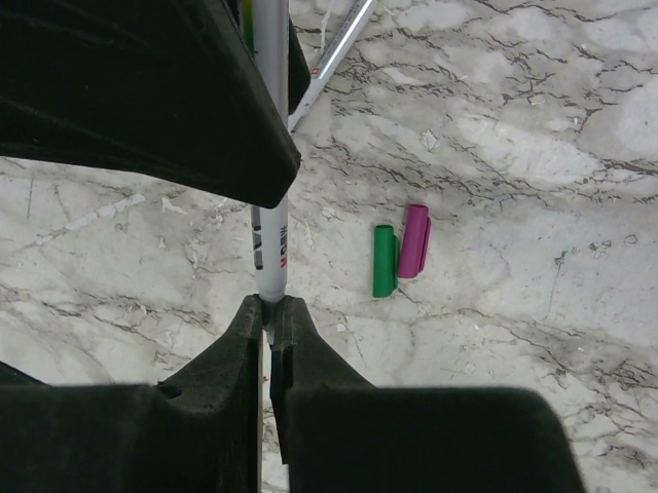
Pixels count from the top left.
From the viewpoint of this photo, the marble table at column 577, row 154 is 24.2 centimetres away.
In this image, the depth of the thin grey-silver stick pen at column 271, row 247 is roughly 12.4 centimetres.
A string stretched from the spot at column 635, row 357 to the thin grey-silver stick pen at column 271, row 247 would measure 25.1 centimetres.
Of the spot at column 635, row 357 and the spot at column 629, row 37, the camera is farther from the spot at column 635, row 357.
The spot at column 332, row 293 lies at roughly 27.7 centimetres from the camera.
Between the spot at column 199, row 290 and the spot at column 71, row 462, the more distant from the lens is the spot at column 199, row 290.
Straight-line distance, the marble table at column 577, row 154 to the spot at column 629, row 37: 5.8 centimetres.
